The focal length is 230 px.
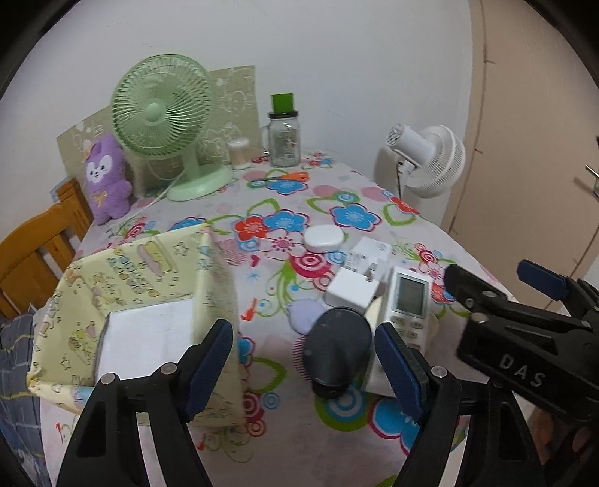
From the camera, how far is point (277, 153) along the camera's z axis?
515mm

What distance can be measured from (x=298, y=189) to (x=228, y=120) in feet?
1.040

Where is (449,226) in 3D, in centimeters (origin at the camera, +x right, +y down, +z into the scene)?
(90.0, -21.6, 118.6)

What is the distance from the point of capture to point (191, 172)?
0.464 meters

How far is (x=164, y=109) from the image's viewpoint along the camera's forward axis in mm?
276

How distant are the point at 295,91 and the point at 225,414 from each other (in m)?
0.721

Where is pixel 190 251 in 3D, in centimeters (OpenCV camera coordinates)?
(-10.4, -1.0, 19.9)

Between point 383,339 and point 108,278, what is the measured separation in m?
0.270

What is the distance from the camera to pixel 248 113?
0.528m

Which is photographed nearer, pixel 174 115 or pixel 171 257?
pixel 171 257

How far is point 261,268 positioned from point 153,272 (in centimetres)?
13.3

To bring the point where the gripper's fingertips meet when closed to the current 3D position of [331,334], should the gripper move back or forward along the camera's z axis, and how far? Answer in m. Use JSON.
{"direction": "forward", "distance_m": 0.060}

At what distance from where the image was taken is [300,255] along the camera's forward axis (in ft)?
0.996

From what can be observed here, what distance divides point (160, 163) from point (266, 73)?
14.93 inches

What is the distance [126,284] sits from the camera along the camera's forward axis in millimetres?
200

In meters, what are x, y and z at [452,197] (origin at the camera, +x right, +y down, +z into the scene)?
(0.874, -0.371, 1.093)

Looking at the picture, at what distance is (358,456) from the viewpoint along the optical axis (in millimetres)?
132

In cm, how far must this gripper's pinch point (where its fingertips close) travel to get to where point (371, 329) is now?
9.4

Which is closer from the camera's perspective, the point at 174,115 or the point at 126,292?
the point at 126,292

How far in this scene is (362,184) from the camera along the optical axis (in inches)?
17.89

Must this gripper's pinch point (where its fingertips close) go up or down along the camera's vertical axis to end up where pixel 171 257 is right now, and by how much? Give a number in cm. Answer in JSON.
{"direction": "up", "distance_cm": 3.9}

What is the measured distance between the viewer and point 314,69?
49.8cm

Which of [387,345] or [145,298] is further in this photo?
[145,298]

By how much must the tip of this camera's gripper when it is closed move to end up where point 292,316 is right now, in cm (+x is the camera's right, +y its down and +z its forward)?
(-1.0, 2.1, 10.1)

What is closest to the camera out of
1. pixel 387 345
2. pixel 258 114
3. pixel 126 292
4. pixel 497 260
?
pixel 387 345

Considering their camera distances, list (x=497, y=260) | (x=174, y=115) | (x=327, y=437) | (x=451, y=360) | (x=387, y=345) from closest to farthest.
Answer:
1. (x=387, y=345)
2. (x=327, y=437)
3. (x=451, y=360)
4. (x=174, y=115)
5. (x=497, y=260)

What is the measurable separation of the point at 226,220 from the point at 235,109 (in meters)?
0.370
